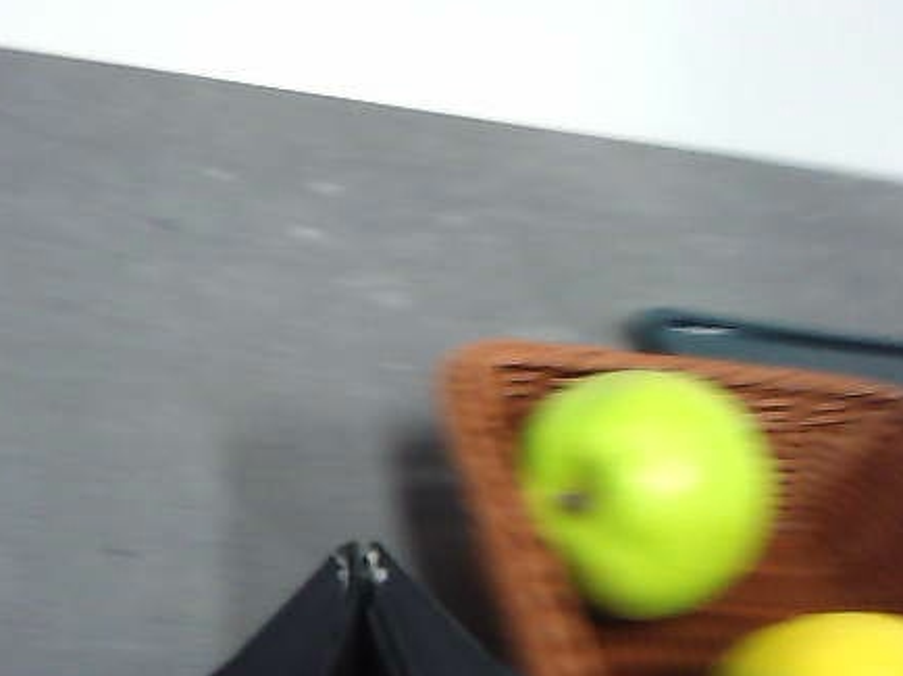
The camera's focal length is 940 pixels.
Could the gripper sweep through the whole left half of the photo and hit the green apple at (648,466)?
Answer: no
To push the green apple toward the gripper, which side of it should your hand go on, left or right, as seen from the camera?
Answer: right
